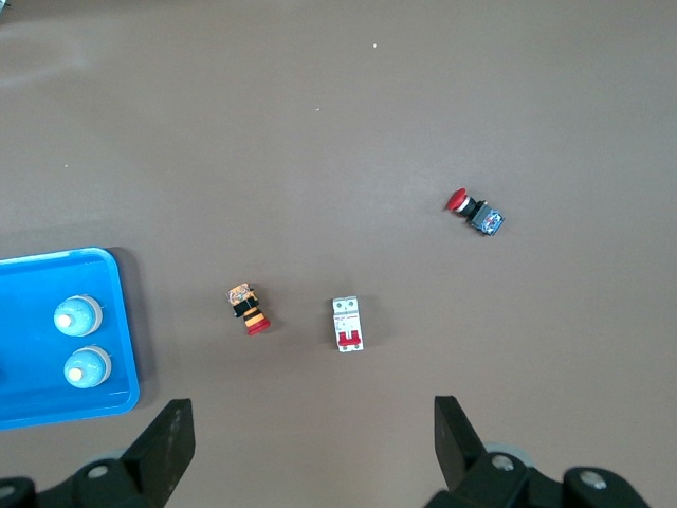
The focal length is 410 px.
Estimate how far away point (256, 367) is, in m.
0.65
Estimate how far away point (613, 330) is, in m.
0.63
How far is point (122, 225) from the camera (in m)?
0.64
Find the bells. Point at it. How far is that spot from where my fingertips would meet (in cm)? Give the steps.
Where the fingertips would meet: pixel (313, 404), depth ≈ 16.4 cm
Bells: pixel (79, 316), depth ≈ 61.3 cm
Forward = object depth − fingertip depth = 61.3 − 16.4 = 44.9 cm
Right of the fingertips ≈ -38.3 cm
Down from the fingertips ≈ 3.3 cm
Total distance = √(forward² + right² + down²) = √(44.9² + (-38.3)² + 3.3²) = 59.1 cm
